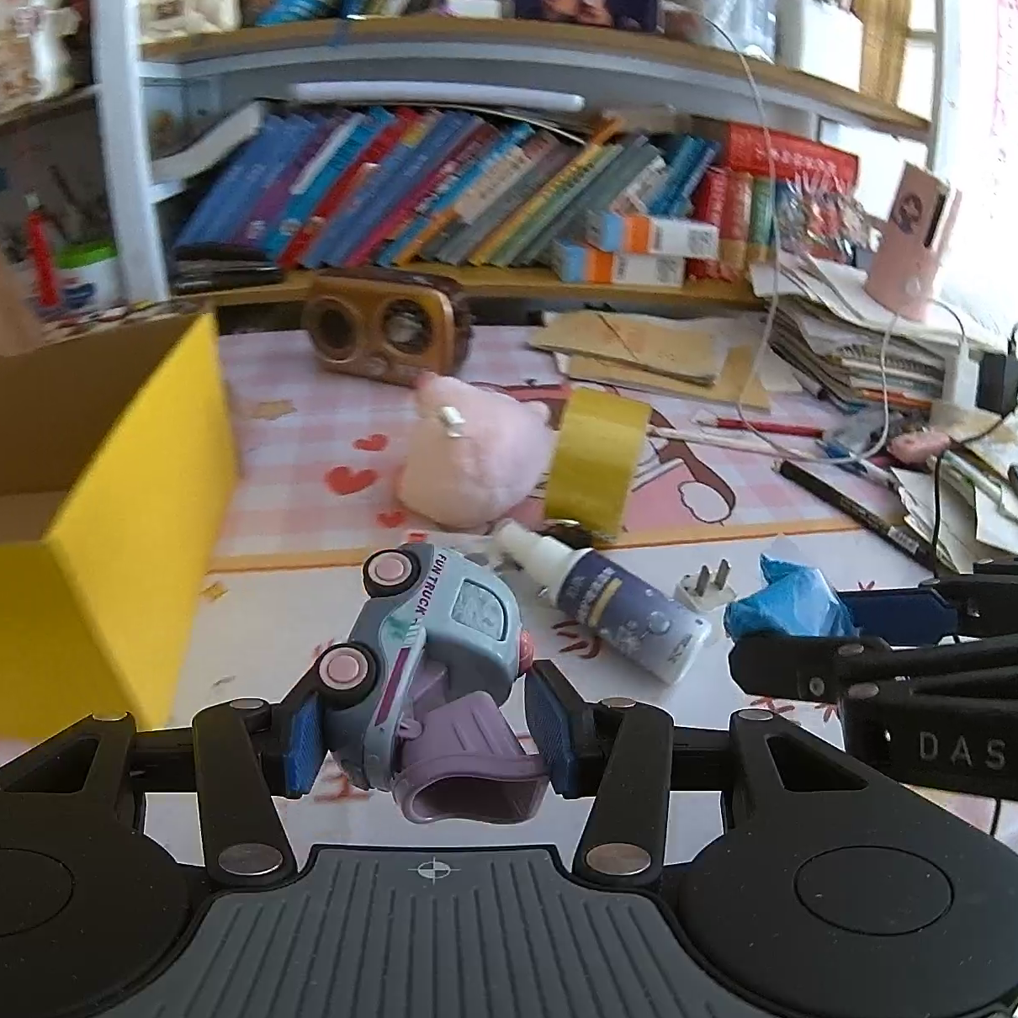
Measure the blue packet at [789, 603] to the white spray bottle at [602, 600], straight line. 112 millimetres
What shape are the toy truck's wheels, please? The wheels are round.
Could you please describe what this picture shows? A gripper holds a small toy truck above a cluttered desk with a yellow box, a pink plush, a spray bottle and a roll of tape, with shelves of books behind.
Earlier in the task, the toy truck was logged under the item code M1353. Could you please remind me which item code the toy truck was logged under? M1353
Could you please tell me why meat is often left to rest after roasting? Resting helps the meat keep its juices when it is cut.
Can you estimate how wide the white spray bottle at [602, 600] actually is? 33 millimetres
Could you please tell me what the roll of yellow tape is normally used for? It is normally used for sticking things together or sealing boxes.
